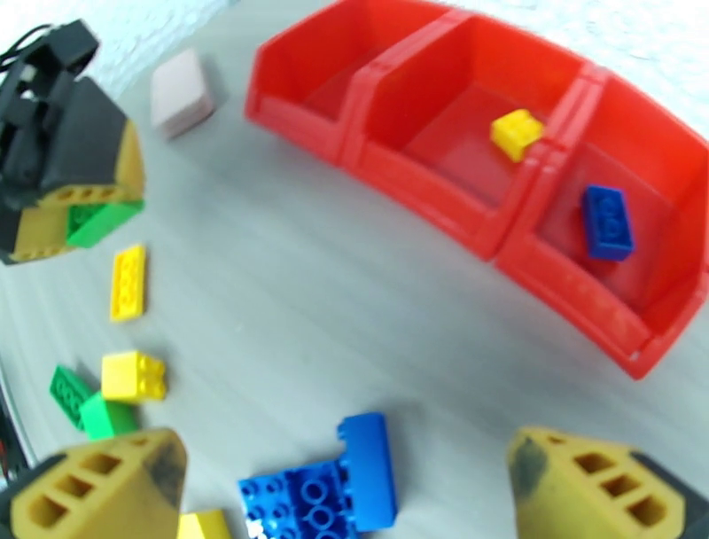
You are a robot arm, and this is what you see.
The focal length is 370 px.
Were both items moved onto the same ray from the camera without changing their distances, which would be the occluded one, the pink block near (183, 93) or the blue brick near (606, 221)?
=> The pink block
In a horizontally flipped copy of this photo, is the pink block near (183, 93) to the right or left of the blue brick near (606, 221)?
=> Right
To guide a person at the camera from the pink block near (183, 93) to the yellow brick near (517, 133), do I say go right or left?
=> Right
Compared with the spot now at the image centre, does the yellow brick near (517, 133) slip out of the picture later or earlier when the camera turns right?
=> Later
If the camera focused exactly on the pink block near (183, 93), would the blue brick near (606, 221) be blurred because it lies in front of the focus or behind the focus?
=> In front of the focus
